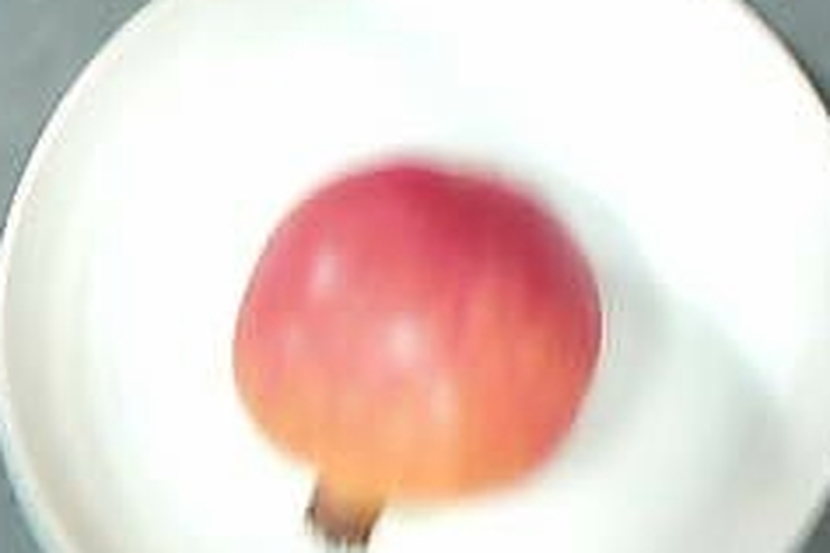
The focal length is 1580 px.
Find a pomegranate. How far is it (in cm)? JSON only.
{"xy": [422, 337], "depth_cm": 30.7}
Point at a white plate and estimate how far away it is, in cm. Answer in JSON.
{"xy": [726, 141], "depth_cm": 38.3}
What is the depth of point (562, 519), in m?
0.370
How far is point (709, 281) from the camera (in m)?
0.384
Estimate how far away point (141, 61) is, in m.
0.383
